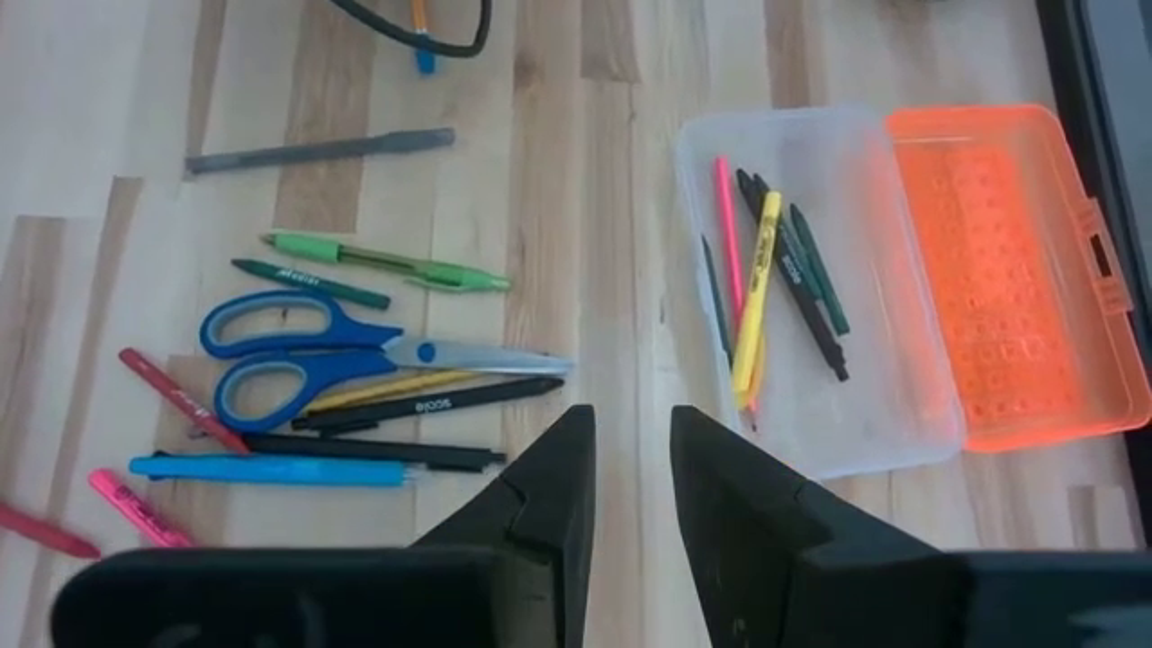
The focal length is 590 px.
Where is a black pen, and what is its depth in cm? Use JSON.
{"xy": [346, 420], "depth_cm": 30.7}
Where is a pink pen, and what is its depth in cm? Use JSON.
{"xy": [105, 483], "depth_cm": 28.6}
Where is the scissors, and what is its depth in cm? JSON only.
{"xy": [369, 350], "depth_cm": 31.6}
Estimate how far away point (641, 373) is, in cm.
34.2
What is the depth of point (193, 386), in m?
0.306
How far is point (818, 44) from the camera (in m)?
0.413
